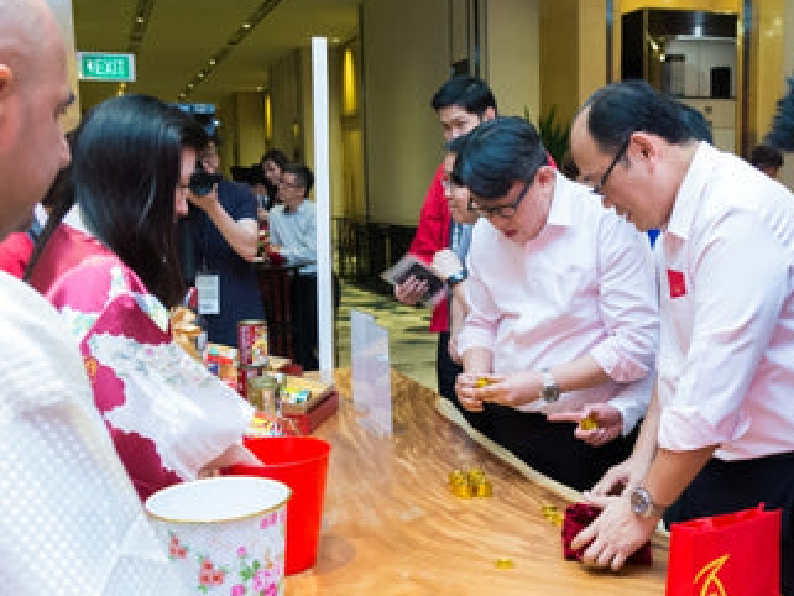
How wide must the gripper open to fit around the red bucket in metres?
The red bucket is roughly 0.19 meters across.

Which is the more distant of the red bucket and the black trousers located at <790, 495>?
Between the red bucket and the black trousers located at <790, 495>, the greater distance from the camera belongs to the black trousers.

